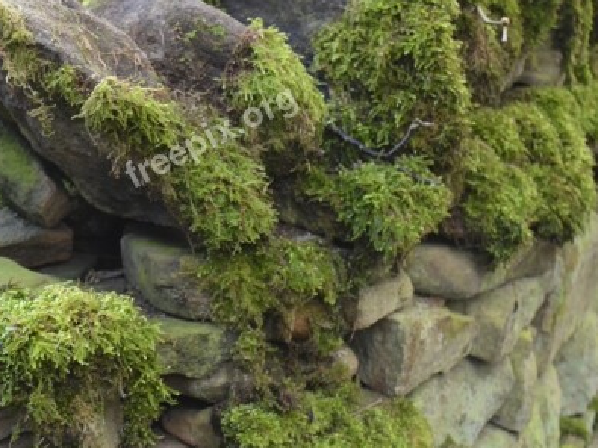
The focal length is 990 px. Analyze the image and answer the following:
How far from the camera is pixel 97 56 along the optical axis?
2.43 m

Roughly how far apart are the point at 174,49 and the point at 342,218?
65cm

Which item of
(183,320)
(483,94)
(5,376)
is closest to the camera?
(5,376)

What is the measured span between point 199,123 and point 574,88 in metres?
1.81

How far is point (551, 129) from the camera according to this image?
3.38 meters

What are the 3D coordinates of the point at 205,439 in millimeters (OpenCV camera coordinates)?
(-234, 536, 2470)

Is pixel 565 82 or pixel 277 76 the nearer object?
pixel 277 76

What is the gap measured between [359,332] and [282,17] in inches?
38.4

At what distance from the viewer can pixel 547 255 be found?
3.38 m

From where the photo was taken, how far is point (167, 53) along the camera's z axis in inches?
104

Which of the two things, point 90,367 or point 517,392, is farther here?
point 517,392

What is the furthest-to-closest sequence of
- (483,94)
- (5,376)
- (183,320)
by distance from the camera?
(483,94)
(183,320)
(5,376)

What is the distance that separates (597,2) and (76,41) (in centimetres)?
227

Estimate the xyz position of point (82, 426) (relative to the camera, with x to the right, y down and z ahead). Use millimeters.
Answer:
(-478, 446, 2176)

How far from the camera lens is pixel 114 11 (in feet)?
9.01

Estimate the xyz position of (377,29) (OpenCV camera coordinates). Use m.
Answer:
(0.23, -0.56, 2.82)

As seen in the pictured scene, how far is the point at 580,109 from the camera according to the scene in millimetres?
3666

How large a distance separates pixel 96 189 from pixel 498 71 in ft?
4.56

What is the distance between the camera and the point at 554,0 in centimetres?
338

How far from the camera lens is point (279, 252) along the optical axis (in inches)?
101

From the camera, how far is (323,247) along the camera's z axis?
267cm

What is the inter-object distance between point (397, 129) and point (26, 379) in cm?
126
